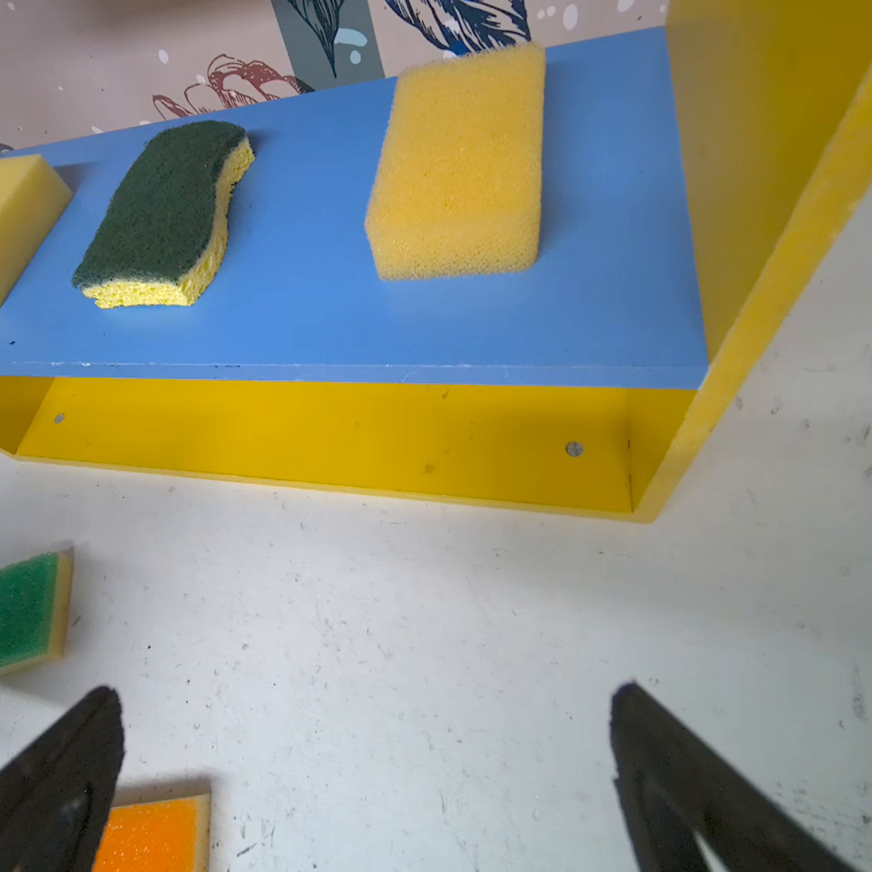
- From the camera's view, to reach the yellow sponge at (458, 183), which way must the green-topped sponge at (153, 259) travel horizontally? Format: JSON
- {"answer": "right"}
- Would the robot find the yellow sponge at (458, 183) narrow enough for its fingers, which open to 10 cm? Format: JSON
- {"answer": true}
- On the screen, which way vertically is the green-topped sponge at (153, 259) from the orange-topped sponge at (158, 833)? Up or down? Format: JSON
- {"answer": "up"}
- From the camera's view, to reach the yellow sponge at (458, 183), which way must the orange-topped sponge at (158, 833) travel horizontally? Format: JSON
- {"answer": "right"}
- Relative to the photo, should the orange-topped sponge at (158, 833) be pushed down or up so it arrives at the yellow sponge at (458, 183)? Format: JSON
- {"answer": "up"}
